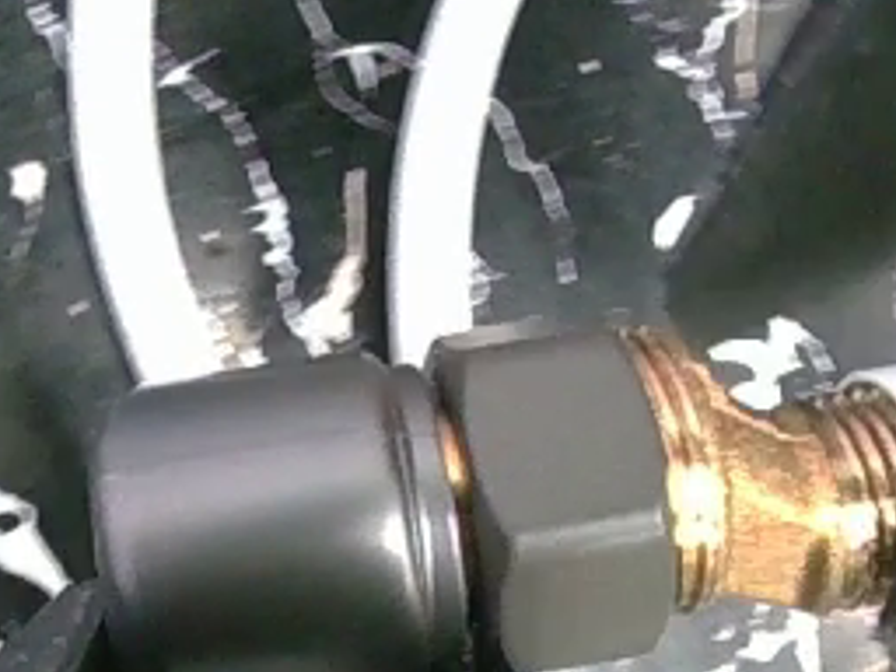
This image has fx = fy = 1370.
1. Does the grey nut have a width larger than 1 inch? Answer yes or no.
No
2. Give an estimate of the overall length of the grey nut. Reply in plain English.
It's 1.1 inches long.
